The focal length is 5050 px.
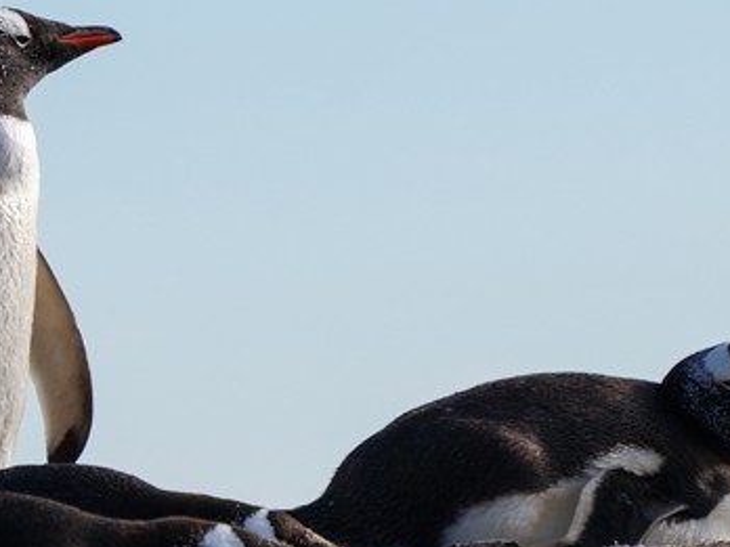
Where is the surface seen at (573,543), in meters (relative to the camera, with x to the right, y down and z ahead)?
(0.61, 0.79, 14.75)

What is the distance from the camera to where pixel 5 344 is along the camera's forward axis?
15.6 meters

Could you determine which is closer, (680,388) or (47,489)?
(47,489)

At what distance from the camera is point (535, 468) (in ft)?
47.9

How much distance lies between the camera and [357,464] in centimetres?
1482

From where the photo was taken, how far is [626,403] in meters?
15.7

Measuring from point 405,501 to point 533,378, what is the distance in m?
1.28

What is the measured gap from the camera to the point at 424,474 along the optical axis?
572 inches

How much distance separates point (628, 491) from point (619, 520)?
154mm

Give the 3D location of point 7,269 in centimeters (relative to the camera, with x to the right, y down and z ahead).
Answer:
(-109, -1, 1541)

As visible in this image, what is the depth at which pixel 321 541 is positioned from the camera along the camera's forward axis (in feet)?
35.4

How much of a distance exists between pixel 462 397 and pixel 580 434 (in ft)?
1.71

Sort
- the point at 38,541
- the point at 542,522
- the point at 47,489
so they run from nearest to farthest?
the point at 38,541 → the point at 47,489 → the point at 542,522

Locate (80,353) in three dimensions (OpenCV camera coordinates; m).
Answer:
(-1.01, 0.28, 17.87)

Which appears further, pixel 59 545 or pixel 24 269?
pixel 24 269

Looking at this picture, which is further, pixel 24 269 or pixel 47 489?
pixel 24 269

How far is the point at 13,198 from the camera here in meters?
15.4

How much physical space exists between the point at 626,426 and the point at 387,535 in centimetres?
121

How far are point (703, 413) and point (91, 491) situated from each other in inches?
205

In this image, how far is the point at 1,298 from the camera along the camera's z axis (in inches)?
607

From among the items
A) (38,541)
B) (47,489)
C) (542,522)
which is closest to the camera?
(38,541)

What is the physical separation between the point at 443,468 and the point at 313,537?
3625mm

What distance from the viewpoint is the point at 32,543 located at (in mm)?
8267
